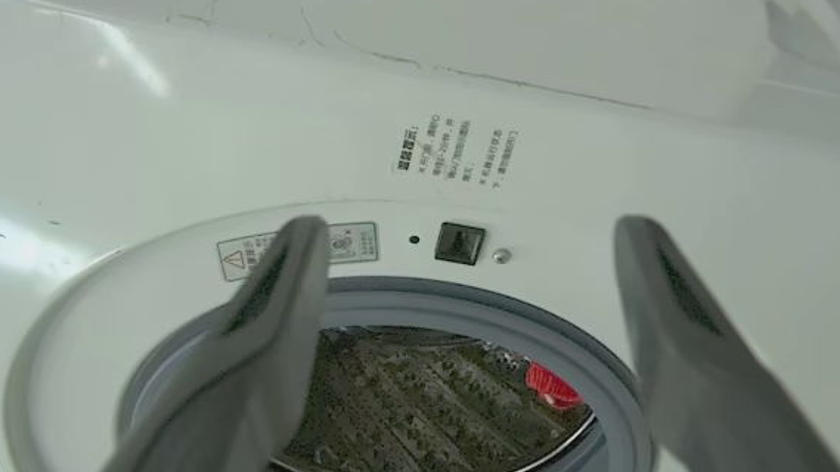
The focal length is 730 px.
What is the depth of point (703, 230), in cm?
33.5
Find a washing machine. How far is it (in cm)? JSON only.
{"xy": [89, 15], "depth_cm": 27.3}
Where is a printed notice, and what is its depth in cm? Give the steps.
Pixel: (456, 151)
Opposite edges: (401, 141), (513, 159)
Apparent size = √((513 - 401)² + (159 - 141)²) = 113 px
True size ≈ 4.8 cm
Depth = focal length · true size / apparent size = 730 · 4.8 / 113 = 31.0 cm
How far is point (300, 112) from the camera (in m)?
0.297
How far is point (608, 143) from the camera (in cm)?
30.8
